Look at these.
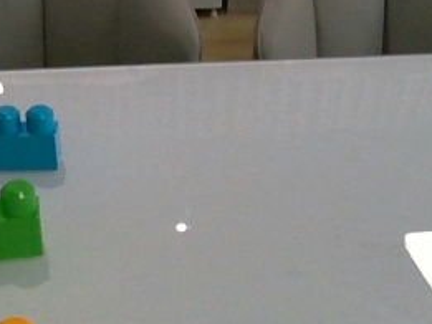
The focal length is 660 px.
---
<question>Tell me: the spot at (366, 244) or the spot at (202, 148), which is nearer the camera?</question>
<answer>the spot at (366, 244)</answer>
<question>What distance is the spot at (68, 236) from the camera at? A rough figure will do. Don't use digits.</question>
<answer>fifty-three centimetres</answer>
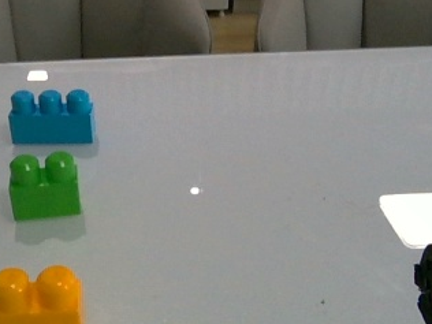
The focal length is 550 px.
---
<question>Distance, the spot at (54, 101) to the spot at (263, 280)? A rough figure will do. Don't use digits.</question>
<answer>thirty centimetres</answer>
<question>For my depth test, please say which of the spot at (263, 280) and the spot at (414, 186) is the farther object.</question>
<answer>the spot at (414, 186)</answer>
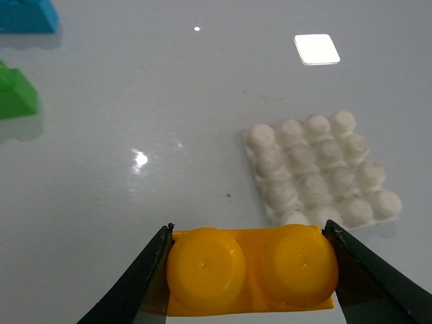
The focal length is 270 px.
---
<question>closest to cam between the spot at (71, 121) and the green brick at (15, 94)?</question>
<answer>the green brick at (15, 94)</answer>
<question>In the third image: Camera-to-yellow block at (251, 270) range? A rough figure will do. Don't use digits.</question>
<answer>nine centimetres</answer>
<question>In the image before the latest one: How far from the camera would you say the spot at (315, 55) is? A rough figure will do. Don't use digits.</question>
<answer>eighty-nine centimetres</answer>
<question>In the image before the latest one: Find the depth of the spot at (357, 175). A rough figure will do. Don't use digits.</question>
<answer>fifty-nine centimetres</answer>
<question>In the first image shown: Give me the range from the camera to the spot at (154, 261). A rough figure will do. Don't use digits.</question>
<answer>fifty-one centimetres</answer>
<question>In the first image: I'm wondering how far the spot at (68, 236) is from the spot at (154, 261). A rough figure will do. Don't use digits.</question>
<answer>eight centimetres</answer>
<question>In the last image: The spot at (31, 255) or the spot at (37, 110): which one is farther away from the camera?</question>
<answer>the spot at (37, 110)</answer>
